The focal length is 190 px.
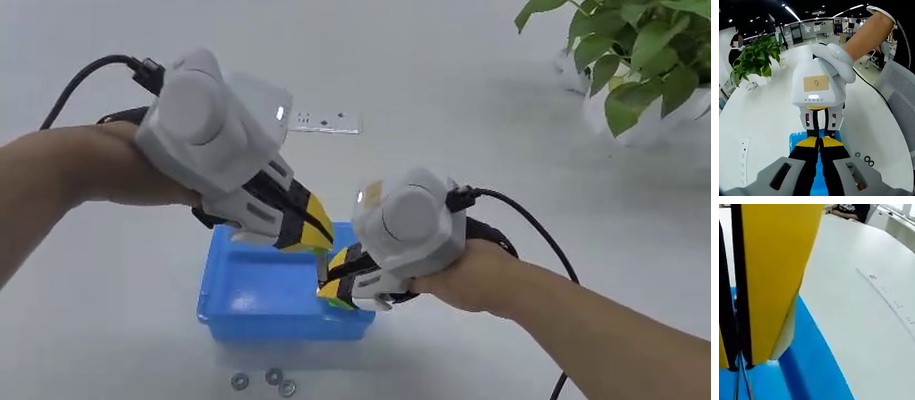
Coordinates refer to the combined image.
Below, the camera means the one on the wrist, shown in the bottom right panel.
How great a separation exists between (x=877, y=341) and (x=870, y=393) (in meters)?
0.09

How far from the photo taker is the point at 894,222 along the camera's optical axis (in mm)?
2682

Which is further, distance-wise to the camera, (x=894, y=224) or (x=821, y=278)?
(x=894, y=224)

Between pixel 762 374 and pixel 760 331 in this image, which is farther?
pixel 762 374

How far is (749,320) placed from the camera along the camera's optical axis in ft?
0.14

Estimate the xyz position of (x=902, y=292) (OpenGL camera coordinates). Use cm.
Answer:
(20.2, 2.7, -41.4)

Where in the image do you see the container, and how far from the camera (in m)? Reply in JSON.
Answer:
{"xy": [818, 387], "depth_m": 0.148}

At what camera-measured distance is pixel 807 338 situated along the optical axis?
0.17 m

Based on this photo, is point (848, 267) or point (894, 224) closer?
point (848, 267)

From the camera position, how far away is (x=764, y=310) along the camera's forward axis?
0.04m

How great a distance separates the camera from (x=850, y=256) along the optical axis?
0.47m

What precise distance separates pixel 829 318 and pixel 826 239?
319 mm

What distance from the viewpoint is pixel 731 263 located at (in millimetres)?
292

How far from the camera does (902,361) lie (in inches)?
9.69

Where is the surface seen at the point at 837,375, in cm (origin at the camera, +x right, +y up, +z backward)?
(1.7, -5.2, -13.3)

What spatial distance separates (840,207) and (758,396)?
7.283 ft

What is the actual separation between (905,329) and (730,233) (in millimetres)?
416

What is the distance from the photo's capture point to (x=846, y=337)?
9.51 inches
